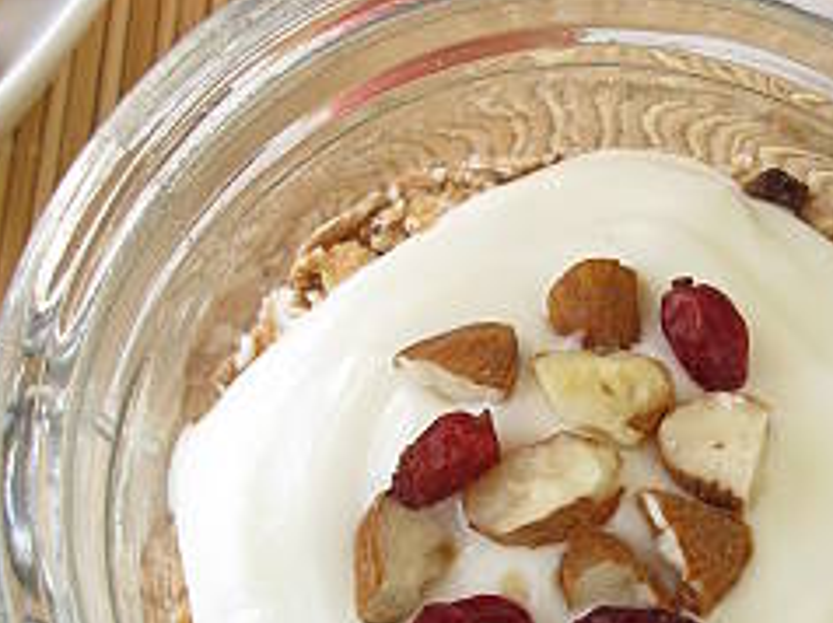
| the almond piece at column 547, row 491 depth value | 11 inches. |
